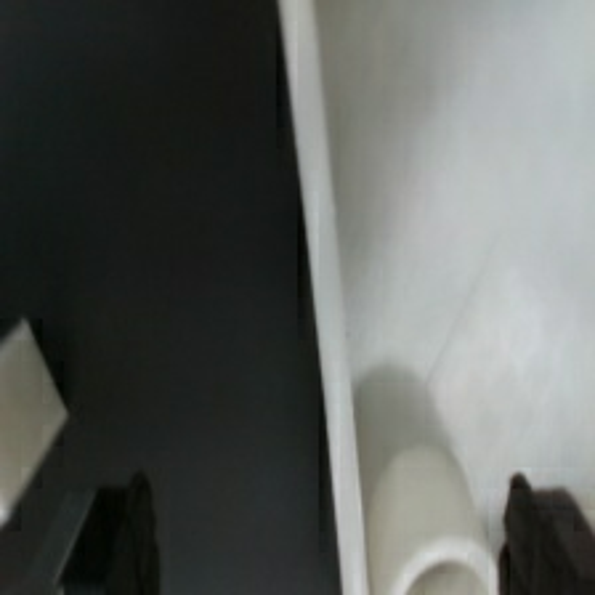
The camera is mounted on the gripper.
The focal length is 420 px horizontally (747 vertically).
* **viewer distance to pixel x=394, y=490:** 4.8 in
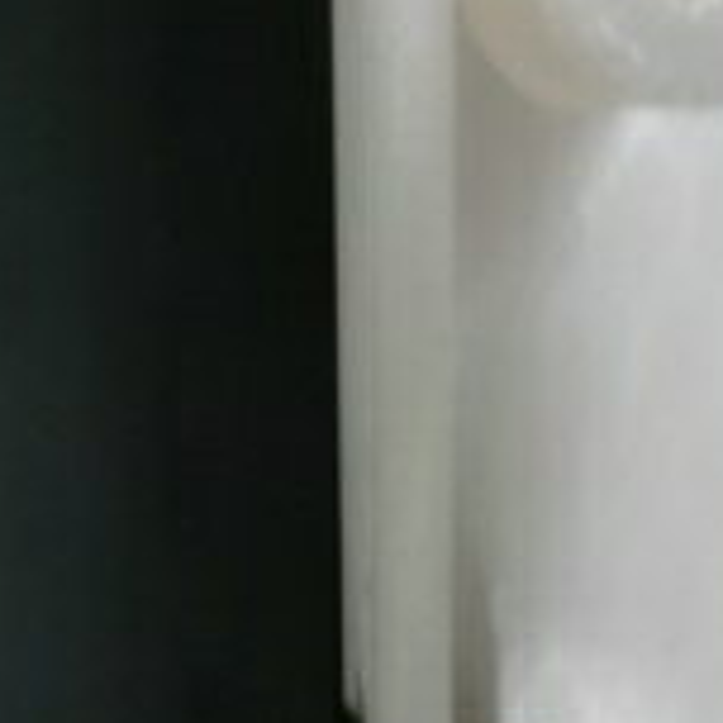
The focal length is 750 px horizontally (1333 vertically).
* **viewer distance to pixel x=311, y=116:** 4.8 in
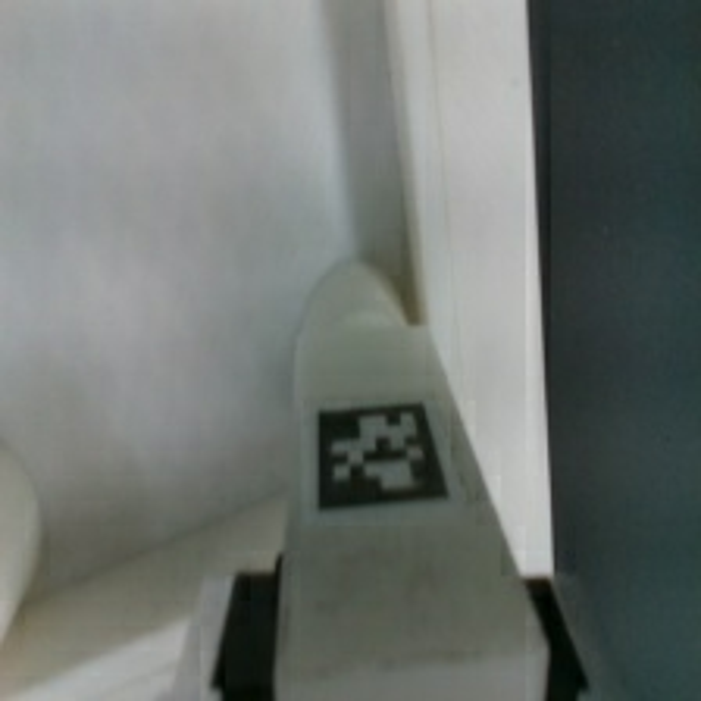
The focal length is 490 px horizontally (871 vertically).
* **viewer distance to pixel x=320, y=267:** 5.7 in
